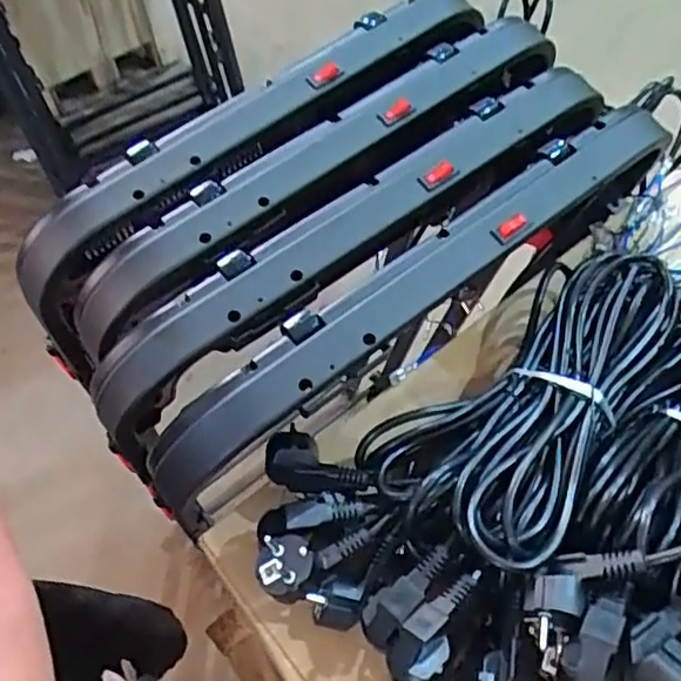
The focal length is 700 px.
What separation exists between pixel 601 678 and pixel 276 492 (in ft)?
0.78

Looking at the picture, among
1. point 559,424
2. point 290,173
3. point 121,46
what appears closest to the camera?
point 559,424

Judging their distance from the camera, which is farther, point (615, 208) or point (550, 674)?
point (615, 208)

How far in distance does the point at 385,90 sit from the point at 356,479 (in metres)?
0.30

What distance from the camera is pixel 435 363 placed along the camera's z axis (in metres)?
0.54

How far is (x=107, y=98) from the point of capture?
87.72 inches

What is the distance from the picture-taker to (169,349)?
455mm

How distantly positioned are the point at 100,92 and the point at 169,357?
2.07m

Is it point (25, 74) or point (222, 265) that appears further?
point (25, 74)

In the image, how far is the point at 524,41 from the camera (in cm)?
58.0

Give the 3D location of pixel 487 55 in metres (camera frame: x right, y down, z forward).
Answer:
(0.122, -0.236, 0.579)

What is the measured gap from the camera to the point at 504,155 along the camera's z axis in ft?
1.69

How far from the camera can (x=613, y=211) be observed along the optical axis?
0.64 meters

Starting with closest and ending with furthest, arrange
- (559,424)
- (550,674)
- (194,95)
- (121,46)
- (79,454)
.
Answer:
(550,674)
(559,424)
(79,454)
(194,95)
(121,46)

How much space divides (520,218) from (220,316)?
0.21 metres

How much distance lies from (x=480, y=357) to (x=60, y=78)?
2110 millimetres

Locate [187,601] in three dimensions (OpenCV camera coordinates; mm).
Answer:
(-288, 492, 1315)

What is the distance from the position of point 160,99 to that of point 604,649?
7.099ft

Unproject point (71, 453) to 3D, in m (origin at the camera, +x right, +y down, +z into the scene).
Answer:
(-0.553, 0.232, 1.433)

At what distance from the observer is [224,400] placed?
422 millimetres

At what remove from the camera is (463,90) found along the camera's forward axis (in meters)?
0.56

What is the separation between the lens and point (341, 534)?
17.05 inches

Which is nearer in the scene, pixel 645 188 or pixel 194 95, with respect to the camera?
pixel 645 188
